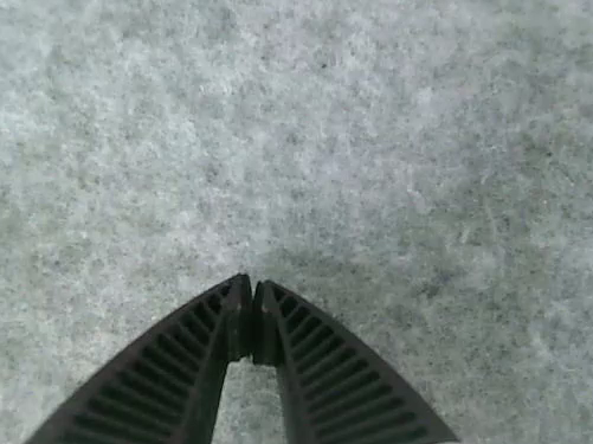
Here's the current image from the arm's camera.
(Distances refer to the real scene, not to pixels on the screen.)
A straight line from the spot at <348, 218> to the spot at <18, 32> would be 9.8 cm long.
As far as I can tell, the spot at <348, 218> is 14.2 cm from the camera.
The camera's distance to the spot at <496, 66> comes out to 14.8 cm.
